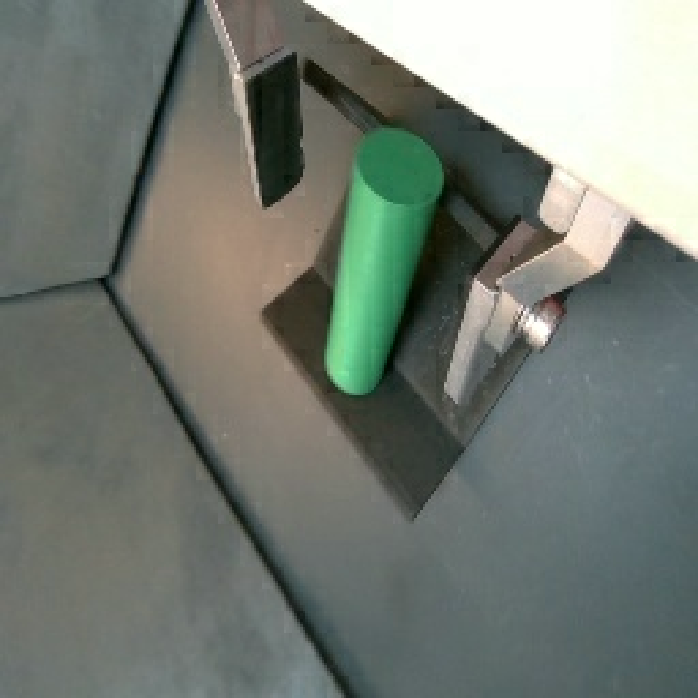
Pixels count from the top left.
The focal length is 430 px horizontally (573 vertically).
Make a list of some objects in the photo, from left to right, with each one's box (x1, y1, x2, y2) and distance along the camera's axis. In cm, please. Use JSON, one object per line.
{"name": "black plastic holder", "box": [262, 60, 529, 518], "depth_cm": 22.3}
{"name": "green cylinder", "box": [324, 128, 444, 395], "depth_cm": 14.9}

